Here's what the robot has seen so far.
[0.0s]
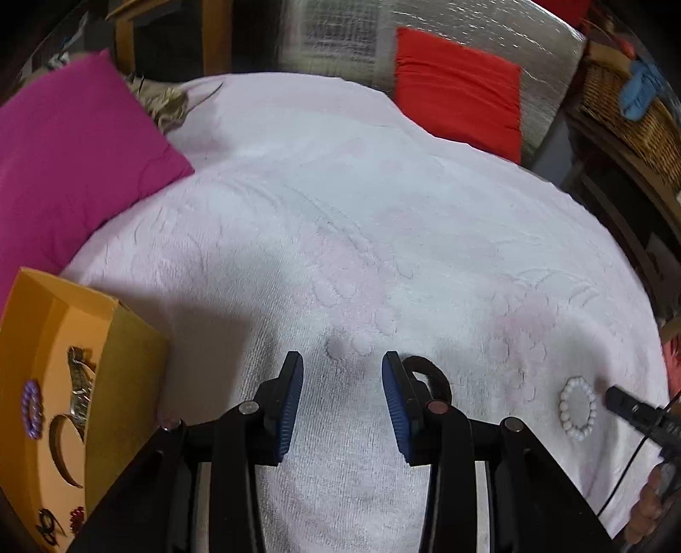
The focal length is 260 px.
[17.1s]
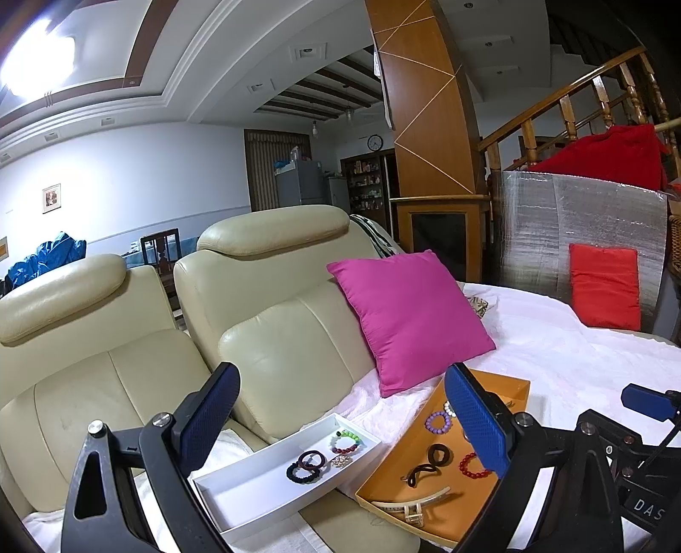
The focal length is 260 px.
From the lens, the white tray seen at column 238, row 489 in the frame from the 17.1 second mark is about 339 millimeters away.
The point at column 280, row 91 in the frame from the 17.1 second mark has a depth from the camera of 2813 millimeters.
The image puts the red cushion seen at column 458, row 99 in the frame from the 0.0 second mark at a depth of 483 millimeters.
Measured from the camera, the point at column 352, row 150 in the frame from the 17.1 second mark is 5147 millimeters away.
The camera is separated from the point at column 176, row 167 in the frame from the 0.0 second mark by 276 millimeters.
